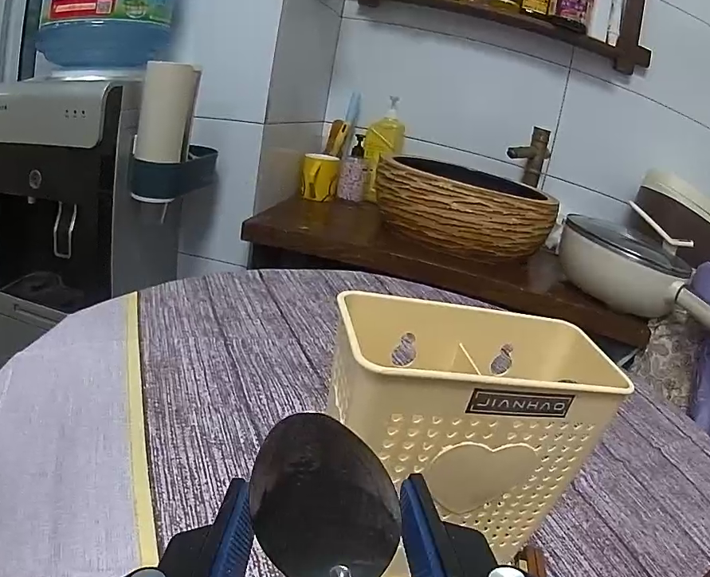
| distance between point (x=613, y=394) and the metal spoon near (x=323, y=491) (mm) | 163 |
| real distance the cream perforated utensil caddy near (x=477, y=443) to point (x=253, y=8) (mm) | 887 |
